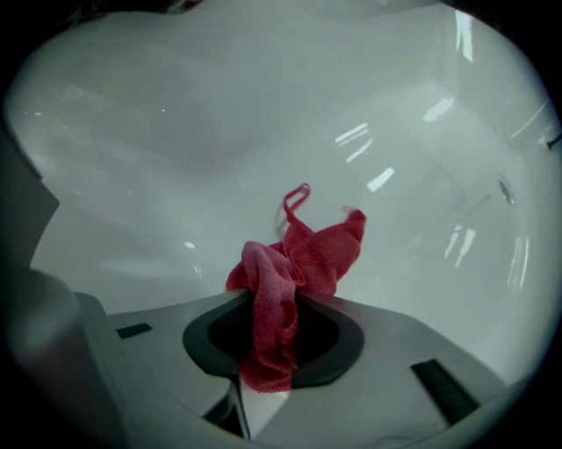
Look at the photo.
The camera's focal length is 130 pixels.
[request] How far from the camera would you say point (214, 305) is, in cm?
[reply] around 6.7 cm
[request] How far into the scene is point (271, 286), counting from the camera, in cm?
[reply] around 9.1 cm
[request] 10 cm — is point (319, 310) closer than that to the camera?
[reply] yes
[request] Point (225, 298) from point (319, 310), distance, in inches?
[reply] around 2.4 in
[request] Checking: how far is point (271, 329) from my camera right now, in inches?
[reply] around 3.1 in
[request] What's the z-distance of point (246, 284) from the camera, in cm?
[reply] around 10.1 cm
